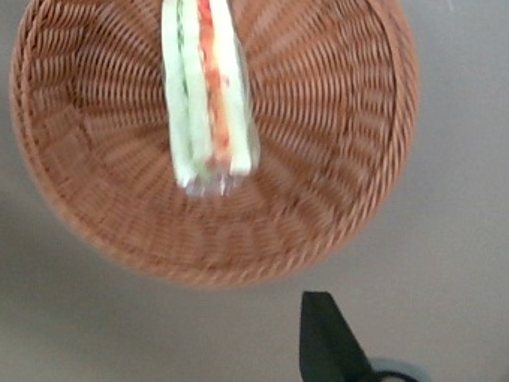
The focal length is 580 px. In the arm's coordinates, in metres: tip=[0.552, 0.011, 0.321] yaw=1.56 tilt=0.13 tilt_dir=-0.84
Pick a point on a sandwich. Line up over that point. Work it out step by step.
Sandwich: pixel (210, 107)
Going straight down, the gripper lands at: (187, 113)
Gap right in the image ~ 0.015 m
Gap up in the image ~ 0.004 m
Image right, in the arm's axes = (cos(yaw), sin(yaw)) = (cos(1.56), sin(1.56)) = (0.011, 1.000)
Image up, in the arm's axes = (-sin(yaw), cos(yaw)) = (-1.000, 0.011)
Move = gap right * image right + gap up * image up = 0.015 * (0.011, 1.000) + 0.004 * (-1.000, 0.011) = (-0.004, 0.015) m
Target = tip + move = (0.552, 0.011) + (-0.004, 0.015) = (0.548, 0.026) m
Distance to move = sqrt((-0.004)**2 + 0.015**2) = 0.016 m
Already lined up (within 0.02 m)? 0.016 < 0.02, so yes
